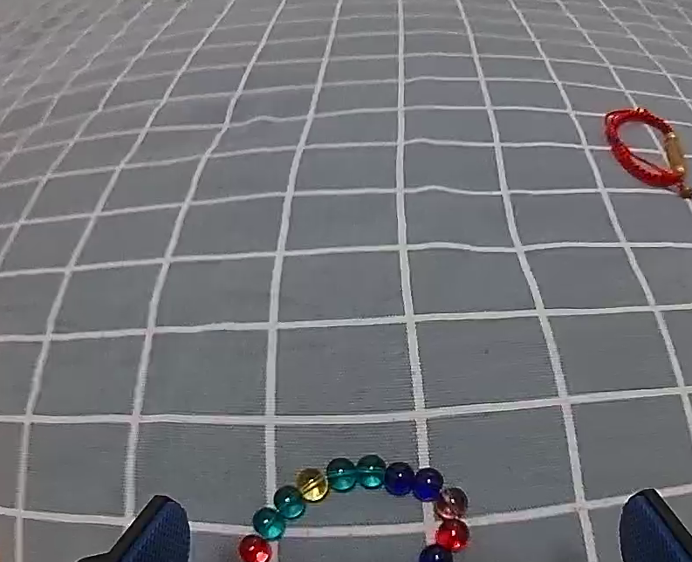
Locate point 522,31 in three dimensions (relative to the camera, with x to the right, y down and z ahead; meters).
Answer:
(0.131, -0.200, 0.373)

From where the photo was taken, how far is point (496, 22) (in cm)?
38.5

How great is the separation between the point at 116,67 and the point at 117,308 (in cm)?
25.5

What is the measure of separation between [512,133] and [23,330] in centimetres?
26.1

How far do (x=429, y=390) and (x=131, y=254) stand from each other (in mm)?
145

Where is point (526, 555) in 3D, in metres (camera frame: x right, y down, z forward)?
(0.054, 0.083, 0.141)

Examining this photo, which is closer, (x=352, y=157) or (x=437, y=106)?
(x=352, y=157)

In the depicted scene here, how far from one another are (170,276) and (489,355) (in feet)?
0.435

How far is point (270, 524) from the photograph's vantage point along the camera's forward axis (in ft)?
0.498

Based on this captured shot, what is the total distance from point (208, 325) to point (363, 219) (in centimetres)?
8.1

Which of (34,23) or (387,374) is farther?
(34,23)

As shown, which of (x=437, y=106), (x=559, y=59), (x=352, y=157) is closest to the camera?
(x=352, y=157)

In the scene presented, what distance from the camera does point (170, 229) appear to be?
0.779 feet

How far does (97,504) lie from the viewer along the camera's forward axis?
0.523 feet

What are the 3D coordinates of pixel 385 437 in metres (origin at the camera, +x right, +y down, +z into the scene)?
(0.012, 0.051, 0.168)

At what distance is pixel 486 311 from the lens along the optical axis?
0.196 m

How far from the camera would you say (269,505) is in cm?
15.7

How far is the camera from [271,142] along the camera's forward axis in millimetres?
277

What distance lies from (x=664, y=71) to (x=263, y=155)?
0.307 metres

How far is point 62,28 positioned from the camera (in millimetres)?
467

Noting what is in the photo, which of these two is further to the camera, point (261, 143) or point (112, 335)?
point (261, 143)

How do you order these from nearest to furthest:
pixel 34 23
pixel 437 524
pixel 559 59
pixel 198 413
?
pixel 437 524, pixel 198 413, pixel 559 59, pixel 34 23

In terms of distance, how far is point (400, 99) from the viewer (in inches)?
11.84
